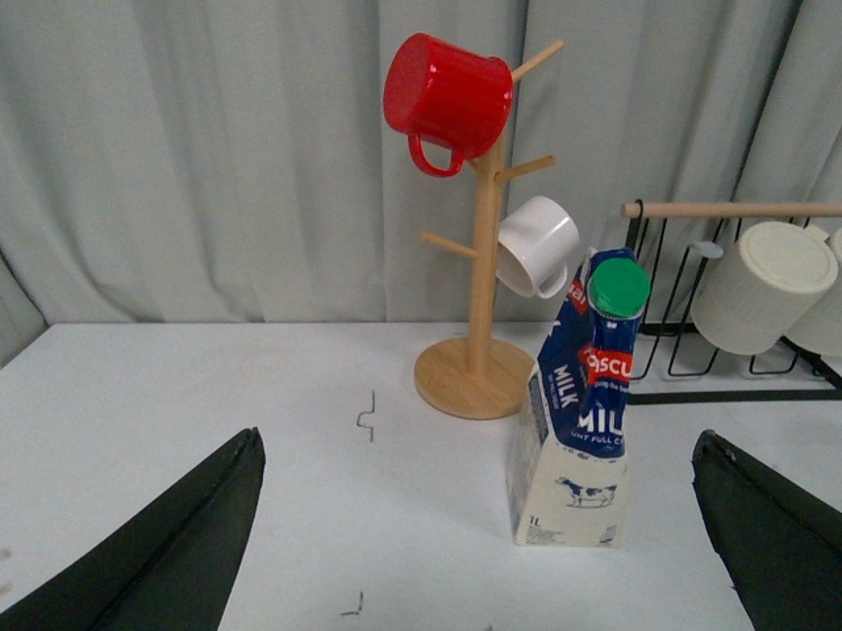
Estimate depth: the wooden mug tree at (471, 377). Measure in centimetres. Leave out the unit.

51.2

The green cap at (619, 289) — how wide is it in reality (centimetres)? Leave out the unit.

2.9

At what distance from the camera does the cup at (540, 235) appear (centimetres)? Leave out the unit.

45.0

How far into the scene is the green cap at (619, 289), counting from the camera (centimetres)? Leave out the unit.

27.0

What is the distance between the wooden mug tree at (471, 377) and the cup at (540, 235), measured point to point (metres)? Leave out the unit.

0.152

